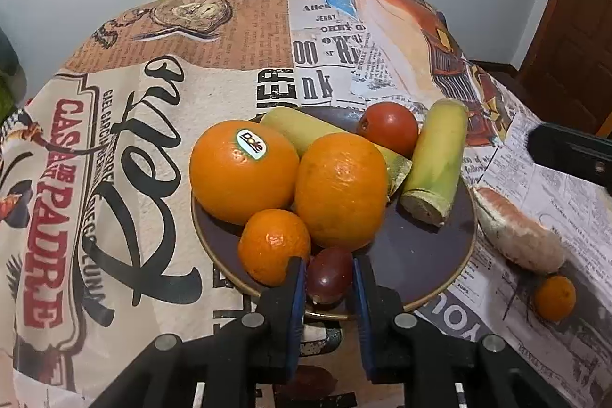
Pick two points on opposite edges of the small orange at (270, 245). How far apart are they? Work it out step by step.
True size ≈ 3.5 cm
Endpoints: (245, 269), (300, 219)
Apparent size = sqrt((300 - 245)^2 + (269 - 219)^2) = 74 px
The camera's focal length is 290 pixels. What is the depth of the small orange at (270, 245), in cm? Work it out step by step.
Distance from the camera = focal length * true size / apparent size = 290 * 3.5 / 74 = 13.7 cm
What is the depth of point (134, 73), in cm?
25.1
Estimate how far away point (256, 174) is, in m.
0.137
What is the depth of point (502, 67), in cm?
174.8
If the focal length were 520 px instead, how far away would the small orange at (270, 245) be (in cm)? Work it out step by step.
Distance from the camera = focal length * true size / apparent size = 520 * 3.5 / 74 = 24.6 cm
